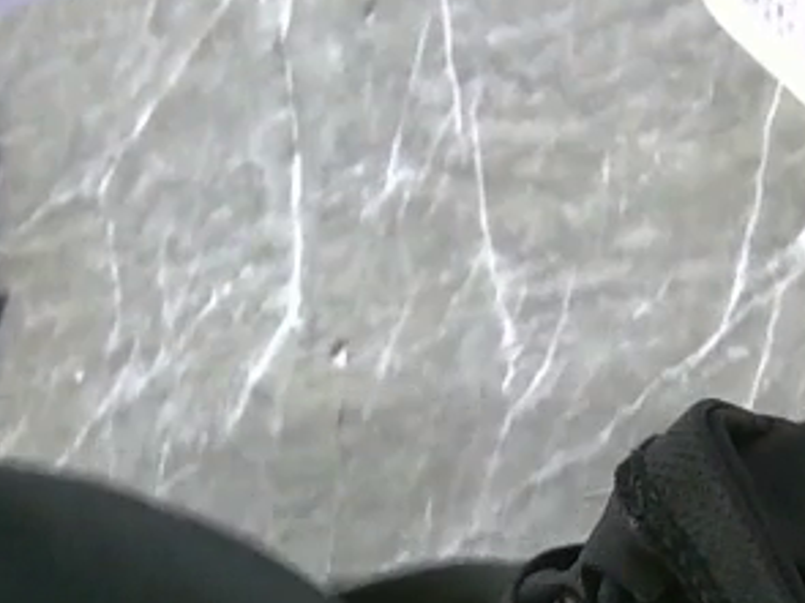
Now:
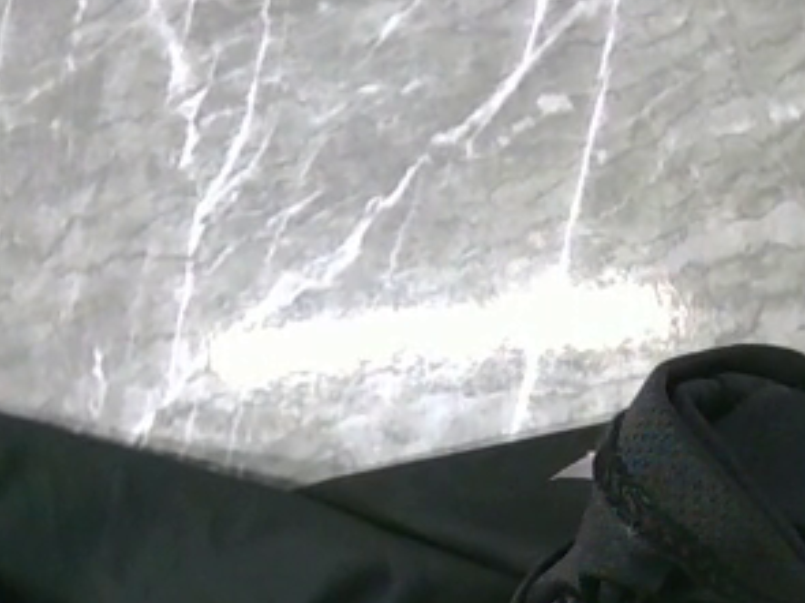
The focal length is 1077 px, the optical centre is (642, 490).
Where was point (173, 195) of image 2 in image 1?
[494, 405]
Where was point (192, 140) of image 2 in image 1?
[511, 373]
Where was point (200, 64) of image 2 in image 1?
[522, 330]
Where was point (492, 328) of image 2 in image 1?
hidden
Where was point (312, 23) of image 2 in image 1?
[593, 308]
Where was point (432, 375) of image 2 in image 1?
hidden
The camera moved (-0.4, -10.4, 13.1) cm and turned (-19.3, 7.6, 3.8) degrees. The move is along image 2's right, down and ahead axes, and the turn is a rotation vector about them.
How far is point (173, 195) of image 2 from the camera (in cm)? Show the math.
Same point in image 1: (494, 405)
Lens distortion: small
Without the rotation = (494, 405) rotated by (19.3, -7.6, -3.8) degrees = (304, 23)
Parallax in y = 23 - 195 = -172 px
Pixels from centre = 23 - 490 = -467 px
Depth = (focal length × move down - pixels from centre × move ahead) / parallax = (1077 × (-10.4) - (-467) × 13.1) / (-172) = (-11200.8 - (-6117.7)) / (-172) = -5083.1 / (-172) = 29.6 cm
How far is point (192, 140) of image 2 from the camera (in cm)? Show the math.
Same point in image 1: (511, 373)
Lens distortion: small
Without the rotation = (511, 373) rotated by (19.3, -7.6, -3.8) degrees = (319, -17)
Parallax in y = -17 - 140 = -157 px
Pixels from centre = -17 - 490 = -507 px
Depth = (focal length × move down - pixels from centre × move ahead) / parallax = (1077 × (-10.4) - (-507) × 13.1) / (-157) = (-11200.8 - (-6641.7)) / (-157) = -4559.1 / (-157) = 29.0 cm
